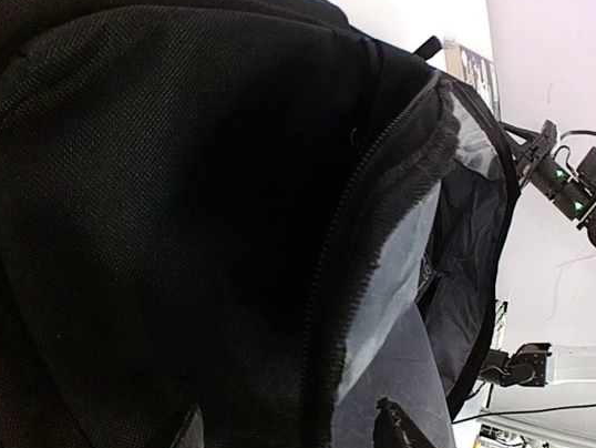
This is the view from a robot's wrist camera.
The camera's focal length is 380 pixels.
- Which one is more in the foreground, the surface at 464,204 or the surface at 9,437? Reply in plain English.
- The closer one is the surface at 9,437.
- Let me know the depth of the surface at 104,3. Reply in plain English.
- About 8.6 cm from the camera.
- is the surface at 454,223 nearer to camera compared to the surface at 226,121
True or false?
- False
- Please report the distance between the lens and the surface at 542,336. Reply in plain English.
- Roughly 68.2 cm from the viewpoint.
